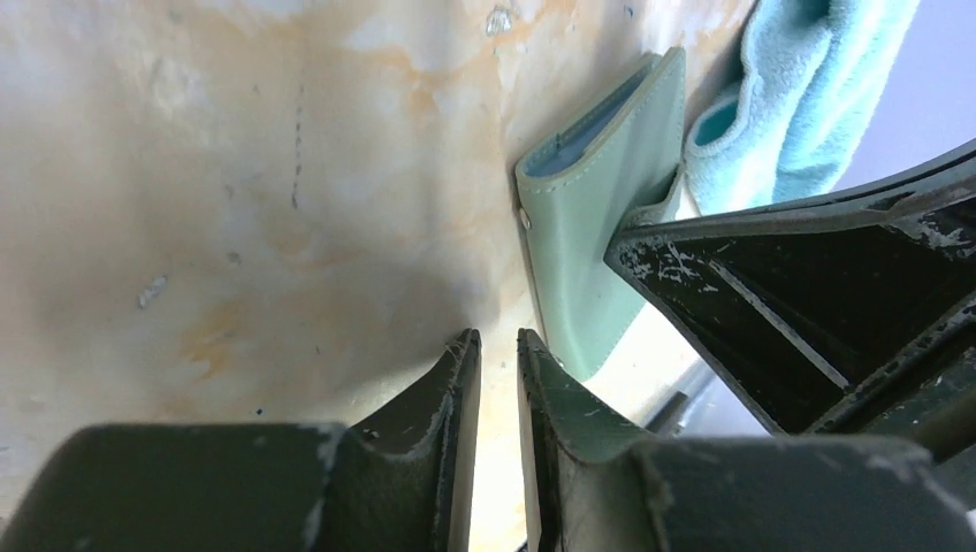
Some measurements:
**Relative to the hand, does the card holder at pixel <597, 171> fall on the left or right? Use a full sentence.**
Relative to the end effector, the card holder at pixel <597, 171> falls on the right.

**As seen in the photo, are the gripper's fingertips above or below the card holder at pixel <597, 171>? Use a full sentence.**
In the photo, the gripper's fingertips are below the card holder at pixel <597, 171>.

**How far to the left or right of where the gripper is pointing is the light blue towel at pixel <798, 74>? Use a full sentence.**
To be in line with the light blue towel at pixel <798, 74>, the fingertips should slide 5.3 in right.

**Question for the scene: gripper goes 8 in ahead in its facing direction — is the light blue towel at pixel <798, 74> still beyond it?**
no

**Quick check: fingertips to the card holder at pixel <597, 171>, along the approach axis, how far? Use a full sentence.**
The fingertips would draw level with the card holder at pixel <597, 171> after a forward move of 1.2 in.

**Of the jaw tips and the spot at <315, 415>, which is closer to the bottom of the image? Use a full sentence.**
The spot at <315, 415> is closer to the bottom edge than the jaw tips.

